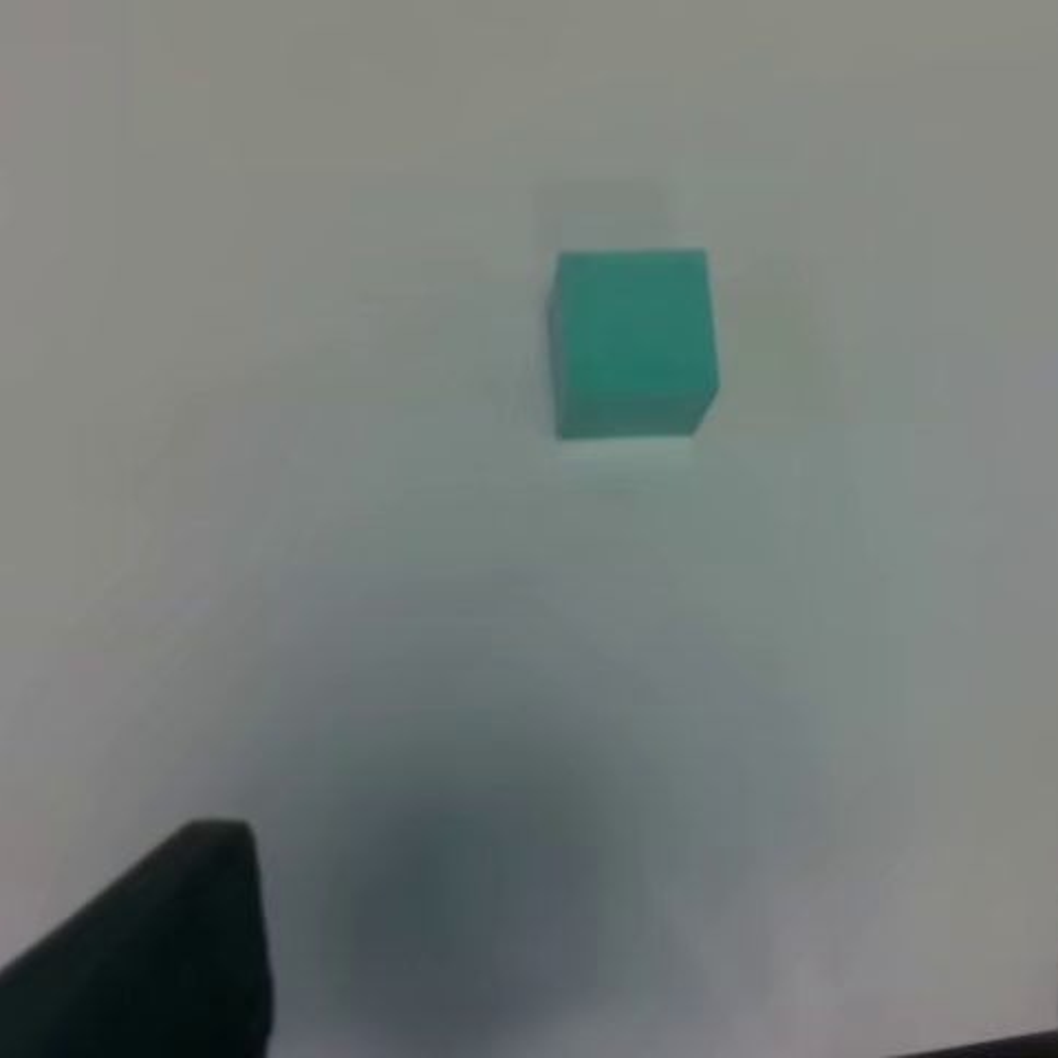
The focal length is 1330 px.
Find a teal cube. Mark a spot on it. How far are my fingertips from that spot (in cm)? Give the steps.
Where the fingertips would meet: pixel (681, 863), depth ≈ 12.4 cm
Teal cube: pixel (633, 342), depth ≈ 33.7 cm
Ahead = object depth - fingertip depth = 33.7 - 12.4 = 21.3 cm
Right of the fingertips ≈ -0.6 cm
Down from the fingertips ≈ -7.9 cm
Distance = √(ahead² + right² + down²) = √(21.3² + (-0.6)² + (-7.9)²) = 22.7 cm
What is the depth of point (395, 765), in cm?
33.5
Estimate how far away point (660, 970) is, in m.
0.34
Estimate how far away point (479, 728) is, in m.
0.34
